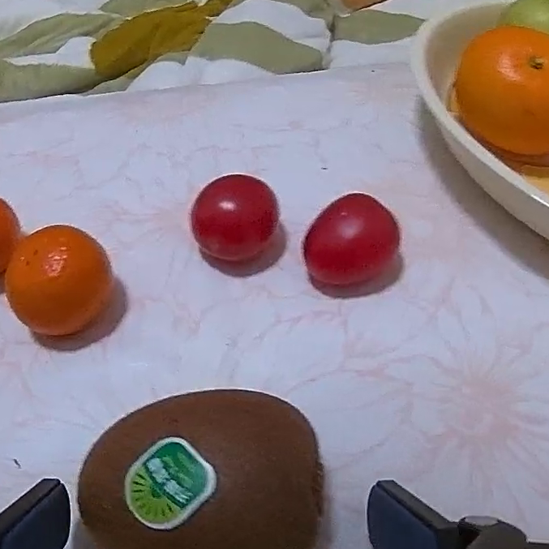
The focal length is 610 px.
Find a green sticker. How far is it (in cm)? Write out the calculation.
Location: (167, 486)
Endpoints: (135, 516), (198, 454)
Size in the image = √((198 - 135)² + (516 - 454)²) = 88 px
True size ≈ 2.0 cm
Depth = focal length × true size / size in the image = 610 × 2.0 / 88 = 13.9 cm
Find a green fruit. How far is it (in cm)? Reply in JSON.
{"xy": [546, 14], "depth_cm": 22.0}
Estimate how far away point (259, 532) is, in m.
0.13
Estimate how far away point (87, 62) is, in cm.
62.8
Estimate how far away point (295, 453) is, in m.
0.14
